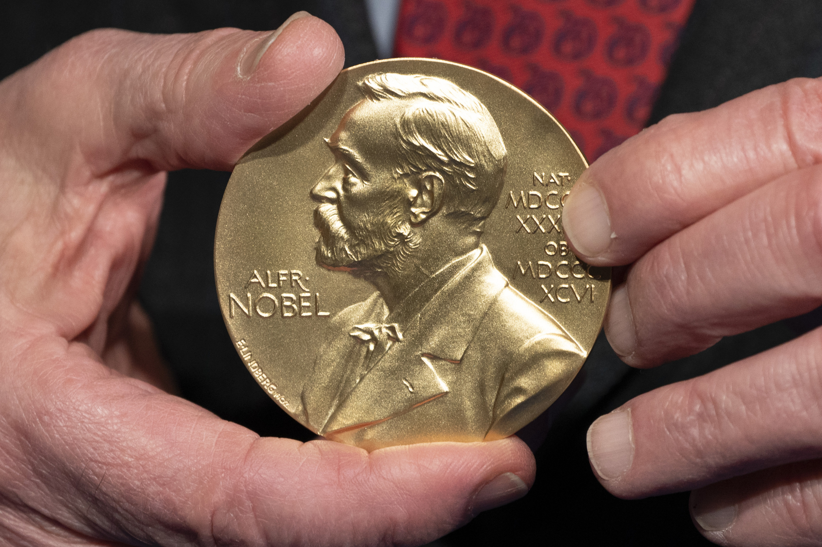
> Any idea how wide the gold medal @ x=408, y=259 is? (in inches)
Something like 2.6 in.
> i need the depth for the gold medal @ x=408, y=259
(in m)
Depth: 0.114 m.
